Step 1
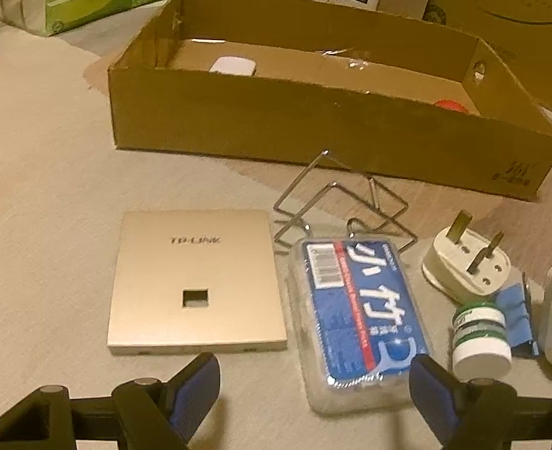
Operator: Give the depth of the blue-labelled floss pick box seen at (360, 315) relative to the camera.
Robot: roughly 7.3 in
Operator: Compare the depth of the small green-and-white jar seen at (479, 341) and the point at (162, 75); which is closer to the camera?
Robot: the small green-and-white jar seen at (479, 341)
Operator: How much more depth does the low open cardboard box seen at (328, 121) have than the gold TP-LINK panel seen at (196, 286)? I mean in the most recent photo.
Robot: roughly 2.5 in
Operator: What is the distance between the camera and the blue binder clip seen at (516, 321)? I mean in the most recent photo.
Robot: roughly 8.5 in
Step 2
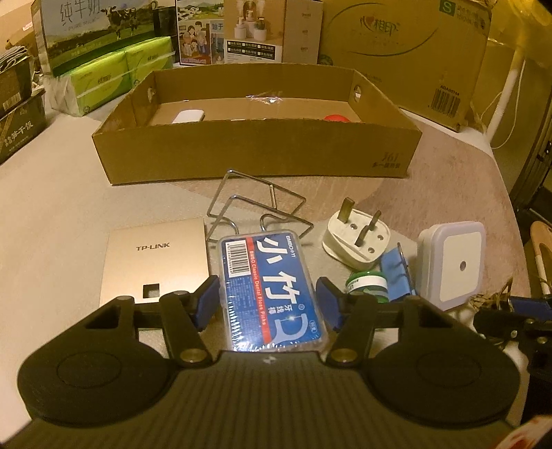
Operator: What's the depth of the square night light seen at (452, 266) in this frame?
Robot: roughly 5.9 in
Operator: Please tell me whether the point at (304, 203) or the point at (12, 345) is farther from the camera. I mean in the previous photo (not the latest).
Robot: the point at (304, 203)
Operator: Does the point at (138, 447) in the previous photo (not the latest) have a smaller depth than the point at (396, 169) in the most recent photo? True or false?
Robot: true
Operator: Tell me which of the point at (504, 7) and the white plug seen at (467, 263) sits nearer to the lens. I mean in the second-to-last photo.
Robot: the white plug seen at (467, 263)
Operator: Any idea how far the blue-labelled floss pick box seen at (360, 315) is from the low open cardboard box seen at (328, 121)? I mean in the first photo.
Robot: roughly 5.6 in
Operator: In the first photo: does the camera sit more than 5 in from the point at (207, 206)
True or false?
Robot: true
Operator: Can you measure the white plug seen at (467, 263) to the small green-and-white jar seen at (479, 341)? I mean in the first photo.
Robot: roughly 2.4 in
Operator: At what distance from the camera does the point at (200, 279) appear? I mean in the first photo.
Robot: roughly 8.5 in
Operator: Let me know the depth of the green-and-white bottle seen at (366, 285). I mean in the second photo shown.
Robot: roughly 6.0 in
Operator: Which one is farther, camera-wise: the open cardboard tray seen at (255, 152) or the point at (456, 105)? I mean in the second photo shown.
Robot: the point at (456, 105)
